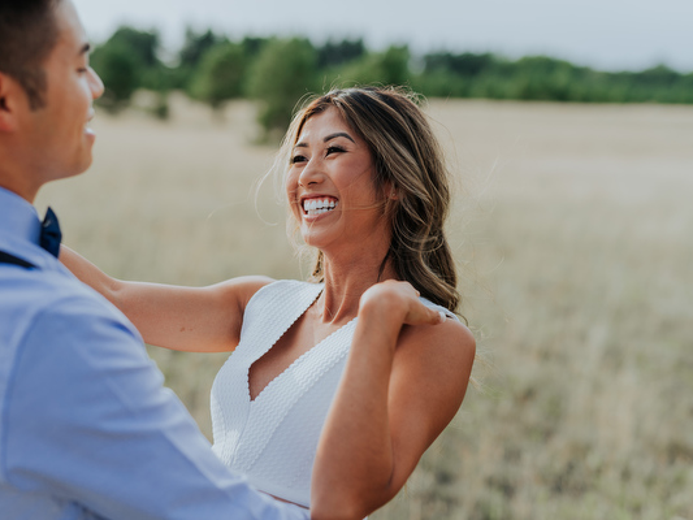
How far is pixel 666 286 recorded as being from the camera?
9.04 metres

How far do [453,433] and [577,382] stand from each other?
1.40 meters

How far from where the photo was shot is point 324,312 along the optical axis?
224cm

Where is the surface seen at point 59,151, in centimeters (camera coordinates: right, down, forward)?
(-49, -19, 117)

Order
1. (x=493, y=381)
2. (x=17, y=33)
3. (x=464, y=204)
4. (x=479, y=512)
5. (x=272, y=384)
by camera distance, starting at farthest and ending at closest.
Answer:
1. (x=493, y=381)
2. (x=479, y=512)
3. (x=464, y=204)
4. (x=272, y=384)
5. (x=17, y=33)

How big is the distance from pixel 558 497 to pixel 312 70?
3094 centimetres

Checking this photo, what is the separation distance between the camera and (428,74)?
54.8 metres

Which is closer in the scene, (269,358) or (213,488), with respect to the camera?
(213,488)

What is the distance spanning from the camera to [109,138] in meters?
28.0

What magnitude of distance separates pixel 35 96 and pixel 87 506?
69cm

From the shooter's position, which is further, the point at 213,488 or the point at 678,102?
the point at 678,102

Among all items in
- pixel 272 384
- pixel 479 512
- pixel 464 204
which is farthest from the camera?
pixel 479 512

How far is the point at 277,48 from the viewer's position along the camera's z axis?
3258 cm

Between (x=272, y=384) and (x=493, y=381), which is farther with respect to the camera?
(x=493, y=381)

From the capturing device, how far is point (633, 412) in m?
5.06

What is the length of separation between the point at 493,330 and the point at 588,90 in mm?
52573

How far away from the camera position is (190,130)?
38.1m

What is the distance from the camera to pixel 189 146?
27439mm

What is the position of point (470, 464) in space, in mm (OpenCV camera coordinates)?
(781, 1294, 4328)

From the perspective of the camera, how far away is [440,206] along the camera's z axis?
2.34 m

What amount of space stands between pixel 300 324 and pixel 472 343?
627 millimetres

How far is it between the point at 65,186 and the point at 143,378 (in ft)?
47.0

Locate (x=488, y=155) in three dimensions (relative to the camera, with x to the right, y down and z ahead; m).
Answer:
(4.71, -3.48, 22.77)
